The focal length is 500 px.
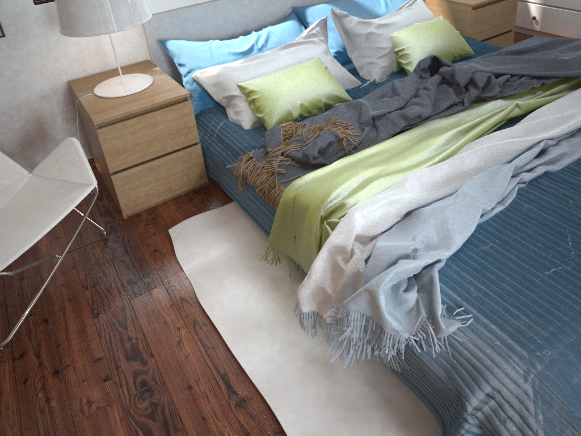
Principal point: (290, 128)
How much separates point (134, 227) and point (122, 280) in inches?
13.2

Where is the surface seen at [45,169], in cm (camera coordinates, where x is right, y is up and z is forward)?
(-104, -17, 209)

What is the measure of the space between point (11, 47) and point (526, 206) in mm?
2318

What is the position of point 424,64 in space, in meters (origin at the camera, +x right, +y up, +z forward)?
(0.62, 0.30, 2.31)

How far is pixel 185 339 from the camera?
1671 mm

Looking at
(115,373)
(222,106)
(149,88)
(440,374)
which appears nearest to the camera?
(440,374)

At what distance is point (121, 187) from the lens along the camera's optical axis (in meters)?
2.22

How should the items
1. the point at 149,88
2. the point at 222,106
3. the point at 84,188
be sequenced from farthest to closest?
the point at 222,106 > the point at 149,88 > the point at 84,188

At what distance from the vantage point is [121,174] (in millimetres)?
2194

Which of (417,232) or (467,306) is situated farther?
(417,232)

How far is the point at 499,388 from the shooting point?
1146 millimetres

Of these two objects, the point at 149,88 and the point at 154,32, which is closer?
the point at 149,88

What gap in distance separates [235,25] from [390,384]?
81.6 inches

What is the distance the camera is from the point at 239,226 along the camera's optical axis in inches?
84.2

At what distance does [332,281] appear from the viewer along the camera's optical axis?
4.85 feet

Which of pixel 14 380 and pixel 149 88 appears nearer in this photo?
pixel 14 380

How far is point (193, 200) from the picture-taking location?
238 cm

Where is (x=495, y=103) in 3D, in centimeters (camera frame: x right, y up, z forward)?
(89, 11, 216)

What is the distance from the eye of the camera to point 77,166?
6.58 ft

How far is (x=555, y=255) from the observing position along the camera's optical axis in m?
1.44

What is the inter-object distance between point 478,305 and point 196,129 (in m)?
1.45

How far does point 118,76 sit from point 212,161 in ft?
2.17

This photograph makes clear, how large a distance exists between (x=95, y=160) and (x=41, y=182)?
2.01ft
